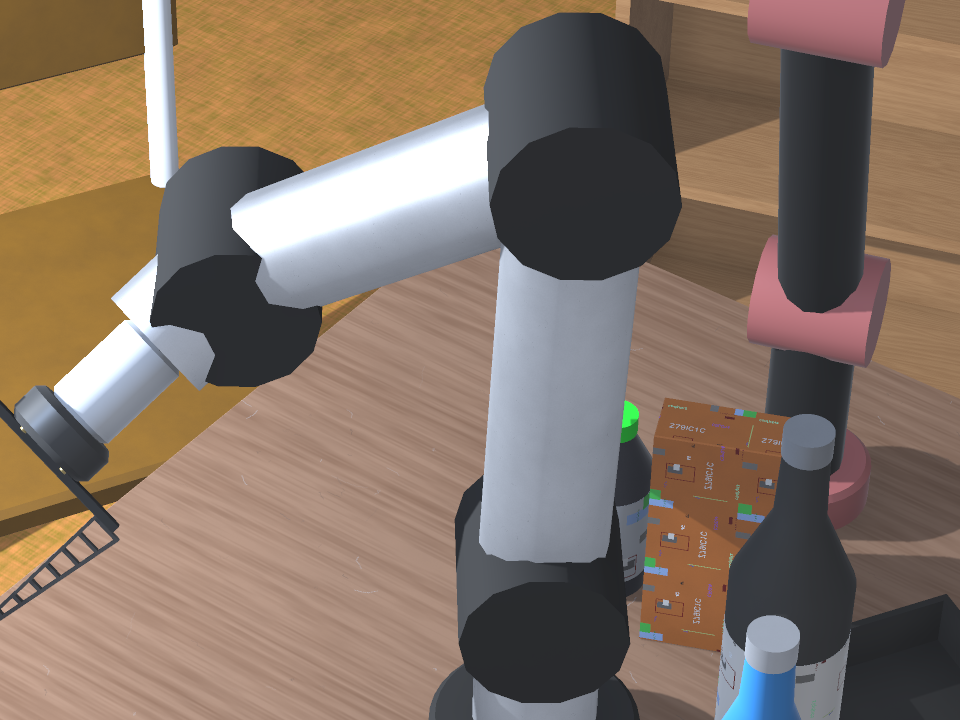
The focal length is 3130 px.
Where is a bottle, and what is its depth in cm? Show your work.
Pixel: (795, 577)
Edges: (731, 563), (855, 576)
Size in the image = √((855 - 731)² + (576 - 563)²) = 125 px
Real size ≈ 7.3 cm
Distance = focal length · real size / size in the image = 3130 · 7.3 / 125 = 182.8 cm
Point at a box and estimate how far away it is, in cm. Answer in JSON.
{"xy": [703, 514], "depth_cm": 200.5}
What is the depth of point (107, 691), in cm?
203.7
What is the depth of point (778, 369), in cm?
211.5
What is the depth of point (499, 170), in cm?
164.7
